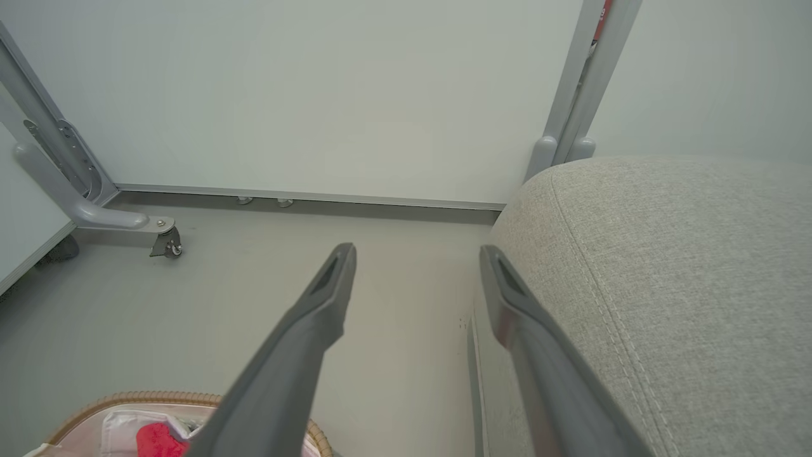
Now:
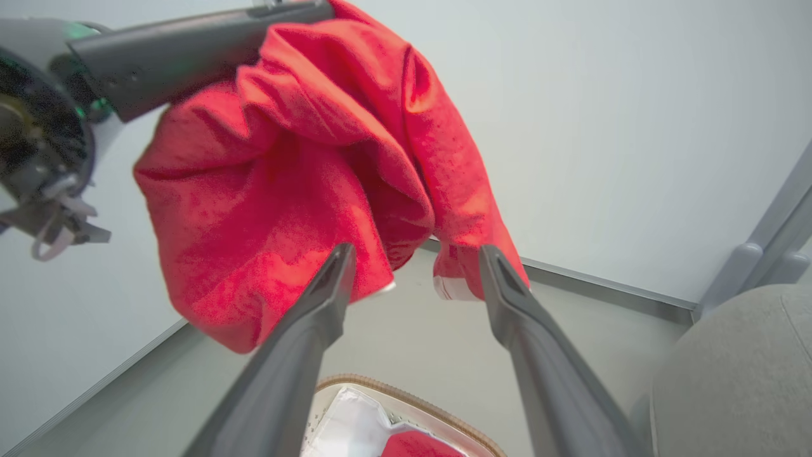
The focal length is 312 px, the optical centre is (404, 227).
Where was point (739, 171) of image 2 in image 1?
[527, 63]
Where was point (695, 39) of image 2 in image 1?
out of view
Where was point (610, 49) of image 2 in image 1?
out of view
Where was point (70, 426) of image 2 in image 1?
out of view
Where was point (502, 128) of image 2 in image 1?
[286, 35]
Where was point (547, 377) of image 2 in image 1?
on the gripper
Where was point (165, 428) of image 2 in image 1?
out of view
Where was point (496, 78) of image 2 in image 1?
out of view
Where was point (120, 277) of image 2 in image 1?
out of view
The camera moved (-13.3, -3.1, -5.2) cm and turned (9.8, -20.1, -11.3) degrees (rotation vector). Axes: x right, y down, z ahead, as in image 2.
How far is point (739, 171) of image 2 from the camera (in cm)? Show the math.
Match in image 1: (527, 63)
Lens distortion: too large to triangulate
Depth: about 44.9 cm
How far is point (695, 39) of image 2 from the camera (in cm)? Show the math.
Match in image 1: out of view, so can't triangulate
Depth: about 40.0 cm
